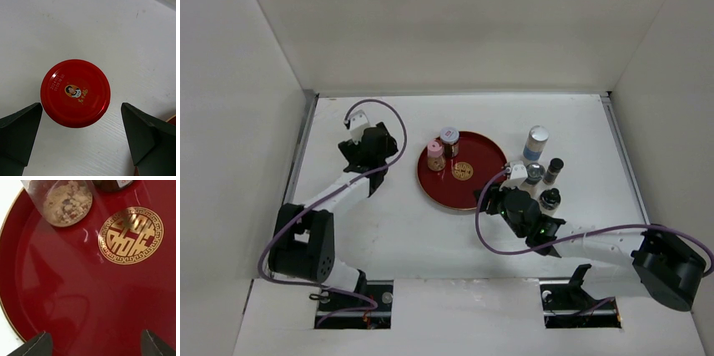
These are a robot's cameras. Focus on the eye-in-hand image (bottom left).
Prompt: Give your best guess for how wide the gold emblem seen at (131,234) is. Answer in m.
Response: 0.070 meters.

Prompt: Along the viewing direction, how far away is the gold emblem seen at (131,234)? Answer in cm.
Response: 29.8 centimeters.

